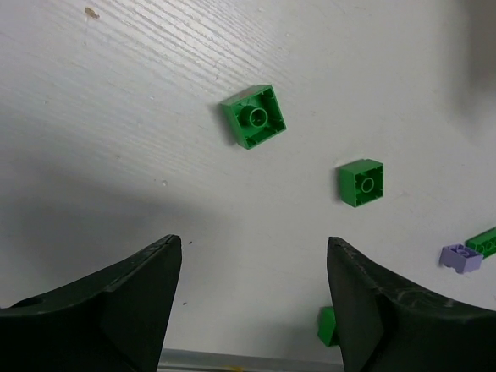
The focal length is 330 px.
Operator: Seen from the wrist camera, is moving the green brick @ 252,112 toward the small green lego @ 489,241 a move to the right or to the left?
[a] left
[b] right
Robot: [b] right
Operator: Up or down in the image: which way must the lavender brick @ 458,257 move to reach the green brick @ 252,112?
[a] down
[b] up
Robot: [b] up
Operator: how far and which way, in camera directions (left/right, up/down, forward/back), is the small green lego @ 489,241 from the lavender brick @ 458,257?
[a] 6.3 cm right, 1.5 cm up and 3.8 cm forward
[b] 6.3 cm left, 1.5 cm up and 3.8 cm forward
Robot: [a] 6.3 cm right, 1.5 cm up and 3.8 cm forward
